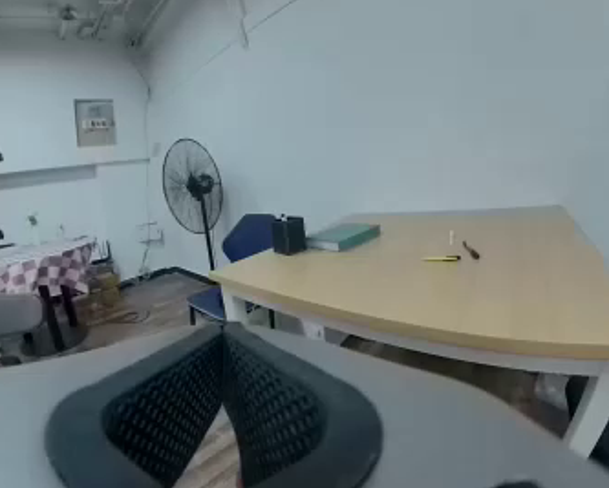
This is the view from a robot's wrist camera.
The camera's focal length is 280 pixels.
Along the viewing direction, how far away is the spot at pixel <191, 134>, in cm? 226 centimeters
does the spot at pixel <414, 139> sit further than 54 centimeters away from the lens yep
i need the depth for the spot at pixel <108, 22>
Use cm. 184 centimeters
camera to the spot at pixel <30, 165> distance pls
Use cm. 173 centimeters
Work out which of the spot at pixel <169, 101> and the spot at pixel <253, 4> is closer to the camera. the spot at pixel <253, 4>
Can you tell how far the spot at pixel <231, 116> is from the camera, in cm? 191 centimeters
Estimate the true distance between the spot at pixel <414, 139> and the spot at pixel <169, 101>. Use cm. 237 centimeters
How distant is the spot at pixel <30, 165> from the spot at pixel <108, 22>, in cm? 179 centimeters
